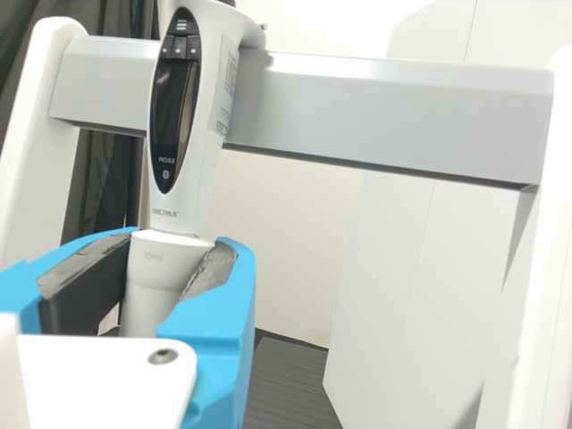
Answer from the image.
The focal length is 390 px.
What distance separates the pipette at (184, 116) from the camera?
about 121 mm
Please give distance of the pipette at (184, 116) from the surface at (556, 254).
about 146 mm
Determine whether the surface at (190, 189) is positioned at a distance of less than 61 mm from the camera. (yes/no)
no
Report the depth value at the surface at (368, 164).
about 180 mm
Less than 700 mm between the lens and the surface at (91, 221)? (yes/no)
no
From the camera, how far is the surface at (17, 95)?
about 223 mm
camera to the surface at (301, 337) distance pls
about 1050 mm
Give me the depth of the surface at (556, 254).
about 152 mm
